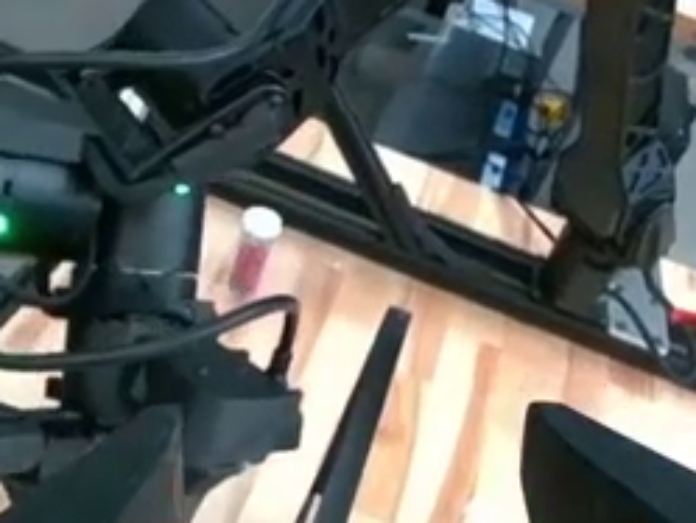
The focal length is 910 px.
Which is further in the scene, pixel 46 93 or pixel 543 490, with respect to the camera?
pixel 46 93

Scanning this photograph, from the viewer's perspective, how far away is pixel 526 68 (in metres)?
2.534

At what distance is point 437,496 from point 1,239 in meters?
0.337

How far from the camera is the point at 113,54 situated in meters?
0.350

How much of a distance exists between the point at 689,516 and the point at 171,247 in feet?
1.016

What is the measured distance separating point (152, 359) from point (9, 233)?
74 mm

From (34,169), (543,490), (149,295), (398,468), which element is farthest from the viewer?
(398,468)

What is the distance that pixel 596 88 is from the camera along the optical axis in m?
0.592

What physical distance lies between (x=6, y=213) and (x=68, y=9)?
2.422 m

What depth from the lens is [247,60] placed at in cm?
35.0

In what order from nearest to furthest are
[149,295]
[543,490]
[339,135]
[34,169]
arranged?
1. [543,490]
2. [34,169]
3. [149,295]
4. [339,135]

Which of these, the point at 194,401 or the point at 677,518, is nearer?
the point at 677,518

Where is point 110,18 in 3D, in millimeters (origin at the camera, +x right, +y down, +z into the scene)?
(-684, -695, 2587)

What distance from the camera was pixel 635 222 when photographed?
0.679 meters

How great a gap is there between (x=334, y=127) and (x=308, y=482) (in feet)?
0.899

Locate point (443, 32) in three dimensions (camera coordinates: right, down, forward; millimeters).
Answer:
(271, -670, 2724)

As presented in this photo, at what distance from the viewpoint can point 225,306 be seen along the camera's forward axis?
25.30 inches

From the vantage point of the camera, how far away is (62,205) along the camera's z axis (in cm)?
34.2

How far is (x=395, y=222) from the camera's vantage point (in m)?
0.722

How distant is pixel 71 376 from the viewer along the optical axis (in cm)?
36.7

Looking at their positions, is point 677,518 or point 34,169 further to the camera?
point 34,169

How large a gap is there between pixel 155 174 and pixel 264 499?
247mm

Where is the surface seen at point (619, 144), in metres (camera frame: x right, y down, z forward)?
(0.175, -0.076, 0.611)
